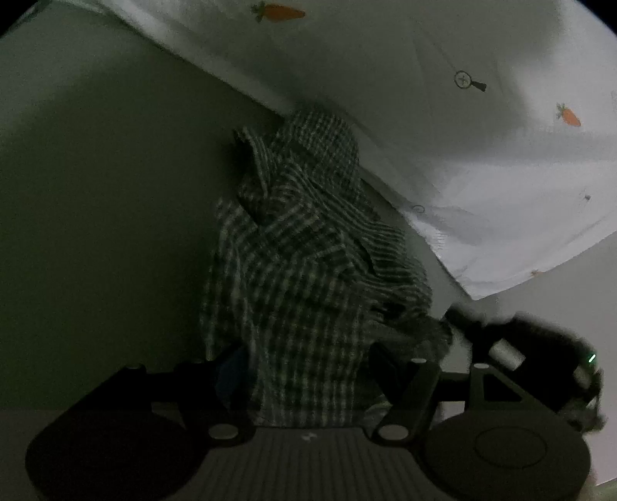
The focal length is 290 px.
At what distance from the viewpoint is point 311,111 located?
37.7 centimetres

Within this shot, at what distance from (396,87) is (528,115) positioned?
0.217m

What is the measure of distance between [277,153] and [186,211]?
149 mm

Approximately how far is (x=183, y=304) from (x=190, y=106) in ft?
0.785

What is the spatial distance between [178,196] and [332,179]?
22.1cm

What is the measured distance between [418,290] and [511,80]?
330 mm

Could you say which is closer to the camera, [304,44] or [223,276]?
[223,276]

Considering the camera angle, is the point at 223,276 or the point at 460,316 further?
the point at 460,316

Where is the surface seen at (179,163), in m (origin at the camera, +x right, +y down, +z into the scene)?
(-0.125, -0.103, 0.244)

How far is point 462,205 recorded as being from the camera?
19.62 inches

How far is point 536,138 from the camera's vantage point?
32.3 cm

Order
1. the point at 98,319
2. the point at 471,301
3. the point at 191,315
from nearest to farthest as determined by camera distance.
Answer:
the point at 98,319, the point at 191,315, the point at 471,301

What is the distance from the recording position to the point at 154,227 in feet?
0.673

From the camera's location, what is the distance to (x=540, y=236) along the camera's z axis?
0.501m

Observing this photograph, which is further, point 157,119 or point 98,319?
point 157,119

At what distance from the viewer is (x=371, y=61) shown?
0.303 metres

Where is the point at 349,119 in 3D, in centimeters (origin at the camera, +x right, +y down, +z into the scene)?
(6.1, -23.1, 39.4)

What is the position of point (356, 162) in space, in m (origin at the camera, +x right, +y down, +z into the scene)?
(0.075, -0.171, 0.427)

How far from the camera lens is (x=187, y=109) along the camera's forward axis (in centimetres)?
27.5

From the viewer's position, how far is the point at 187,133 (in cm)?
26.4

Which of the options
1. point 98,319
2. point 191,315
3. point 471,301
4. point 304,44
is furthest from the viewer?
point 471,301

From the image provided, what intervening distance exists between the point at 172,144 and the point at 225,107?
0.391ft

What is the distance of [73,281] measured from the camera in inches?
5.72
